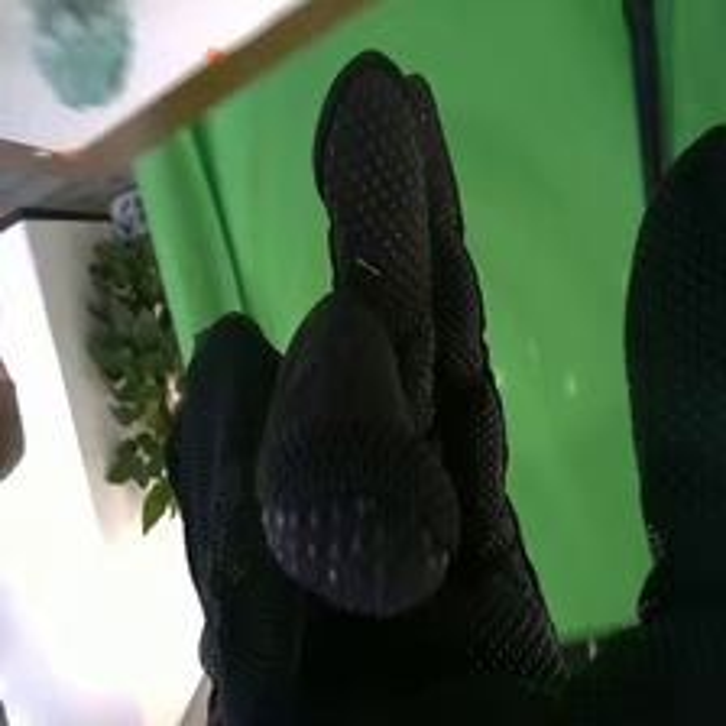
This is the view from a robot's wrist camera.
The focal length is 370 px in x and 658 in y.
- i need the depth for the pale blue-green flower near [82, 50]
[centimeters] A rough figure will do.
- 19 cm
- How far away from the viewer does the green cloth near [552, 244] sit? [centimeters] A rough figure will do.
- 106 cm
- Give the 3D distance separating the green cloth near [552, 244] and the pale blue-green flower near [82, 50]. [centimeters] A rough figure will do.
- 112 cm
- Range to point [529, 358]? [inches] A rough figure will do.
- 44 in
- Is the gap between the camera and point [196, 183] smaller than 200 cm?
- yes
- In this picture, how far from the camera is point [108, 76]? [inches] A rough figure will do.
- 8 in
